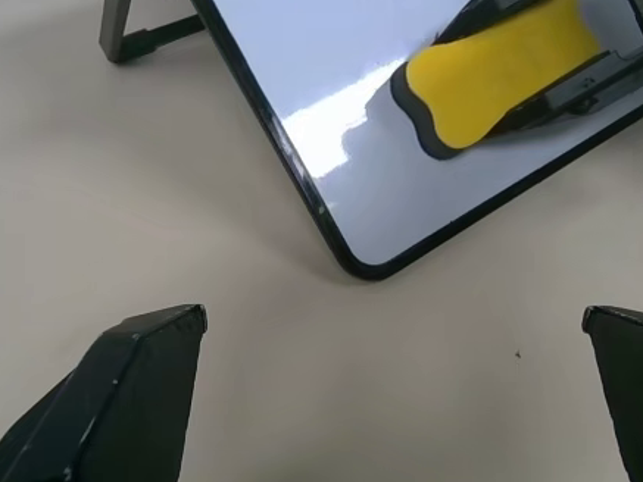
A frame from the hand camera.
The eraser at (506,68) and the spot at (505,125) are eighteen millimetres apart.
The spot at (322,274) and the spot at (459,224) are forty-six millimetres apart.
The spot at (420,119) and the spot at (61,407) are one hundred forty-three millimetres apart.
